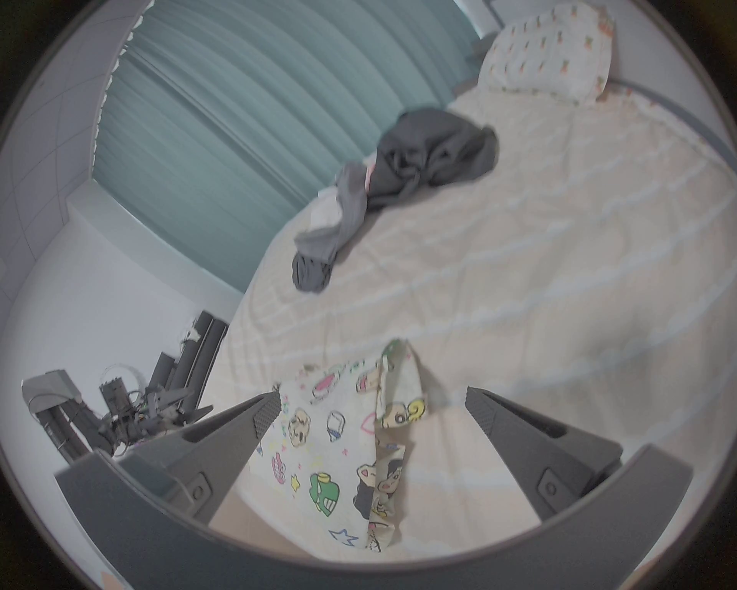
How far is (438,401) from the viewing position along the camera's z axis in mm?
176

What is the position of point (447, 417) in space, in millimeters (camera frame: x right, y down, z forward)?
(74, 114, 161)

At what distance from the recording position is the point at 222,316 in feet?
6.71

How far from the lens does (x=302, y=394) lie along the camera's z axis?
0.24 metres

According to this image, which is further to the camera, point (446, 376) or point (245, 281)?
point (245, 281)

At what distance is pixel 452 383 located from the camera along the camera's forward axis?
0.579 ft

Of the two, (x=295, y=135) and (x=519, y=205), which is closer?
(x=519, y=205)

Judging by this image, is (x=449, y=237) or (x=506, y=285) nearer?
(x=506, y=285)

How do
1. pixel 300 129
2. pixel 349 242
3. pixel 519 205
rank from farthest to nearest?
pixel 300 129 → pixel 349 242 → pixel 519 205

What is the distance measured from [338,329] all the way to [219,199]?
1.83 meters

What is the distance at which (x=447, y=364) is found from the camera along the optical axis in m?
0.19

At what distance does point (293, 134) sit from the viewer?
105.3cm

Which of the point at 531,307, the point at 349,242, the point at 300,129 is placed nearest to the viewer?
the point at 531,307

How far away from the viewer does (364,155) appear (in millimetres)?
1182

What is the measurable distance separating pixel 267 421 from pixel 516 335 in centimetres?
20.6

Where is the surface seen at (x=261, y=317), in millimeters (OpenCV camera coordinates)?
(-375, 78, 644)

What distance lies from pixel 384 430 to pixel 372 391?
1.74 inches

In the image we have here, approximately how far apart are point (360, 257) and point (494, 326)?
30.0 centimetres

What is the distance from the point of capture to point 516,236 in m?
0.21

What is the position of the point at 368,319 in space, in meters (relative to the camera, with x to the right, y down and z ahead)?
(0.000, 0.037, 0.305)

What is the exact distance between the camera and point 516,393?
13.3 centimetres

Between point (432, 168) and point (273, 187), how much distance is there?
146.1 centimetres

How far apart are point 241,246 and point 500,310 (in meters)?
2.19
